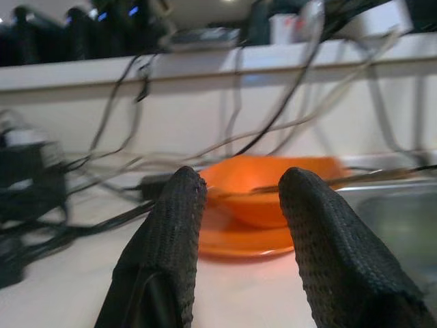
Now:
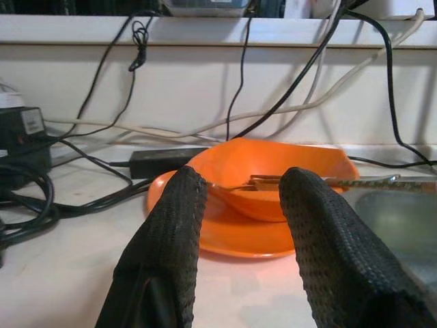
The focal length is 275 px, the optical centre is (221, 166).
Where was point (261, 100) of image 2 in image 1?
[258, 120]
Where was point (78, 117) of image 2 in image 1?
[92, 148]
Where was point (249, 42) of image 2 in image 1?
[243, 69]
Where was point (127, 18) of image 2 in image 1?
[132, 58]
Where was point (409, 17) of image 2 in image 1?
[385, 34]
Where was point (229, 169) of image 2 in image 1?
[231, 183]
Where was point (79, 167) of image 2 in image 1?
[94, 194]
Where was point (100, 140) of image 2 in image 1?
[111, 169]
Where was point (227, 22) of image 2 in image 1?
[220, 53]
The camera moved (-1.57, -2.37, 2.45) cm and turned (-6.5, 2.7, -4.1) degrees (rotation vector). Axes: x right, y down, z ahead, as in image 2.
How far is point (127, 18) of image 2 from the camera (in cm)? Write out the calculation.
Same point in image 1: (132, 58)
Lens distortion: small
With the camera's turn undone = (132, 58) rotated by (6.5, -2.7, 4.1) degrees = (122, 11)
Disparity in y = 11 - 18 = -7 px, too small to triangulate
Depth by eye ~ 40.4 cm
